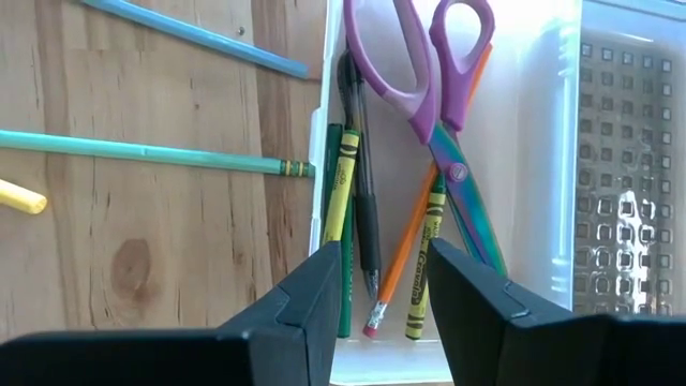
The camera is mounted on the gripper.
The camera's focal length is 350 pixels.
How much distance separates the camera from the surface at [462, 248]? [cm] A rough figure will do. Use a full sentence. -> Seen from the camera, the surface at [462, 248] lies at a depth of 20 centimetres.
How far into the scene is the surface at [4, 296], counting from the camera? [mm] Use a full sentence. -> The distance from the camera to the surface at [4, 296] is 153 millimetres.
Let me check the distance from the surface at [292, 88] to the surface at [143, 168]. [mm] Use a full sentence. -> The direct distance between the surface at [292, 88] and the surface at [143, 168] works out to 85 millimetres.
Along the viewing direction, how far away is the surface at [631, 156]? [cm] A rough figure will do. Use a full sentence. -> Looking through the camera, the surface at [631, 156] is about 24 centimetres away.
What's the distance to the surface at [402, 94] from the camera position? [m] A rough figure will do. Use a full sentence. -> The distance from the camera to the surface at [402, 94] is 0.18 metres.
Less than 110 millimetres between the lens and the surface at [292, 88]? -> no
